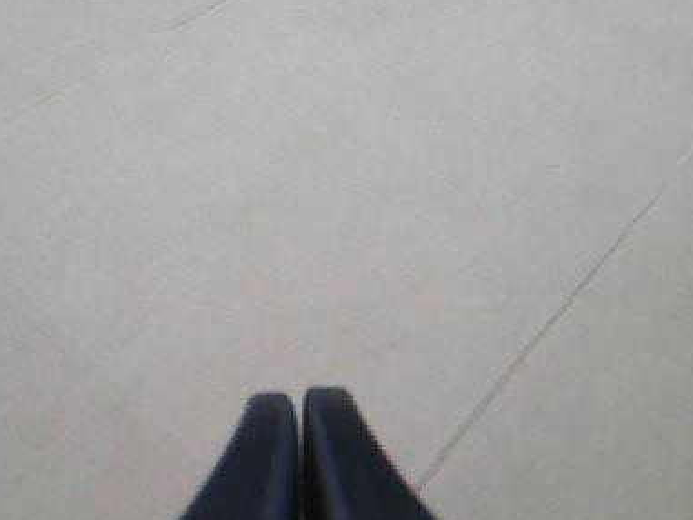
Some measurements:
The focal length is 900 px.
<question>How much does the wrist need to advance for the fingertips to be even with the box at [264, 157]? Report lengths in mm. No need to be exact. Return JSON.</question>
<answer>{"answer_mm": 225}</answer>
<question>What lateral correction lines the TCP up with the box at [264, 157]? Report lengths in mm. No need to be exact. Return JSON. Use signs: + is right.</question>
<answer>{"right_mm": -10}</answer>
